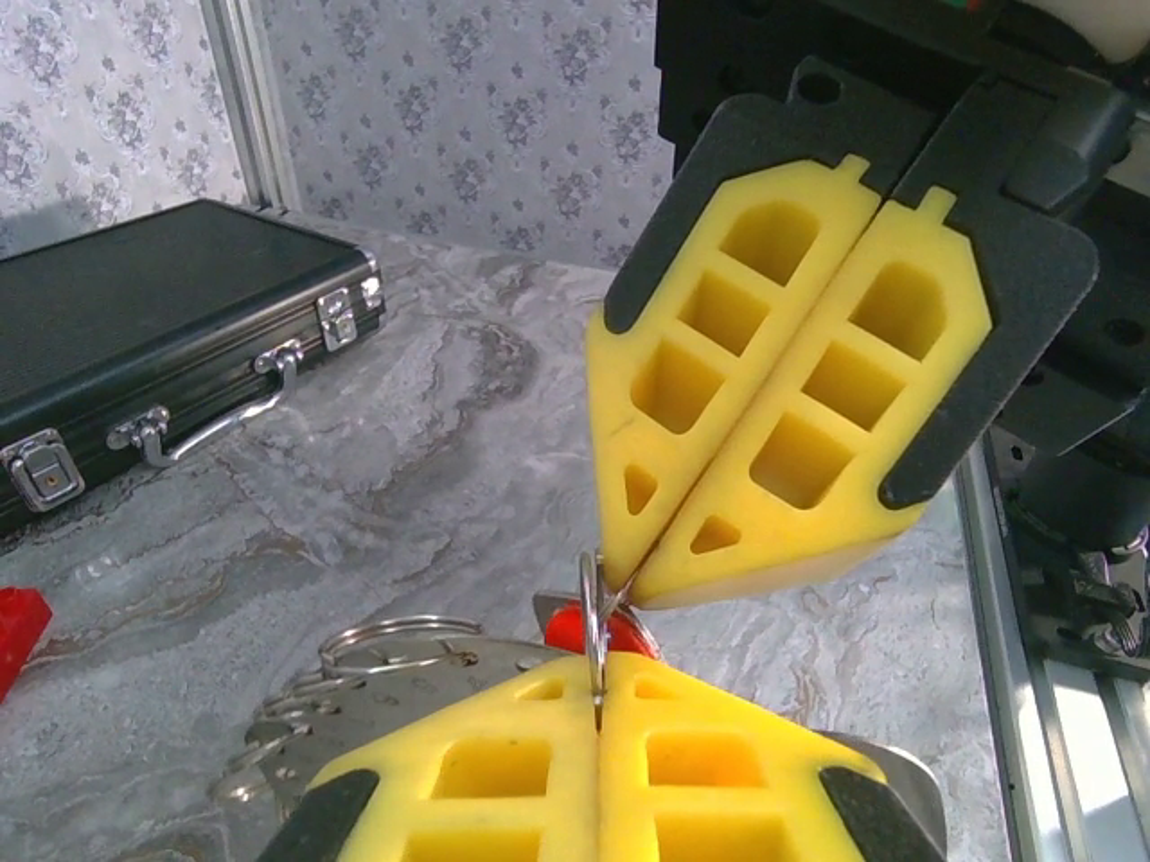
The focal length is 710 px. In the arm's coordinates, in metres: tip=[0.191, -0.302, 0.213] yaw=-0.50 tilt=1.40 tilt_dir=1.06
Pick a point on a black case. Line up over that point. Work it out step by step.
Black case: pixel (133, 318)
Where the gripper would land: below the picture
Gap right in the picture ≈ -0.269 m
Gap up in the picture ≈ 0.321 m
Picture right, in the arm's axes = (cos(yaw), sin(yaw)) = (cos(-0.50), sin(-0.50)) = (0.878, -0.479)
Picture up, in the arm's axes = (-sin(yaw), cos(yaw)) = (0.479, 0.878)
Move = gap right · picture right + gap up · picture up = -0.269 · (0.878, -0.479) + 0.321 · (0.479, 0.878) = (-0.082, 0.411) m
New position = tip + move = (0.191, -0.302) + (-0.082, 0.411) = (0.109, 0.109) m
Length of the move = √((-0.082)² + 0.411²) = 0.419 m
Lined up before moving (within 0.02 m)? 0.419 ≥ 0.02, so no
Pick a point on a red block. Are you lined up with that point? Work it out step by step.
Red block: pixel (26, 615)
Where the gripper would land: below the picture
Gap right in the picture ≈ -0.247 m
Gap up in the picture ≈ 0.149 m
Picture right, in the arm's axes = (cos(yaw), sin(yaw)) = (cos(-0.50), sin(-0.50)) = (0.878, -0.479)
Picture up, in the arm's axes = (-sin(yaw), cos(yaw)) = (0.479, 0.878)
Move = gap right · picture right + gap up · picture up = -0.247 · (0.878, -0.479) + 0.149 · (0.479, 0.878) = (-0.145, 0.249) m
New position = tip + move = (0.191, -0.302) + (-0.145, 0.249) = (0.046, -0.053) m
Length of the move = √((-0.145)² + 0.249²) = 0.288 m
Lined up (within 0.02 m)? 0.288 ≥ 0.02, so no
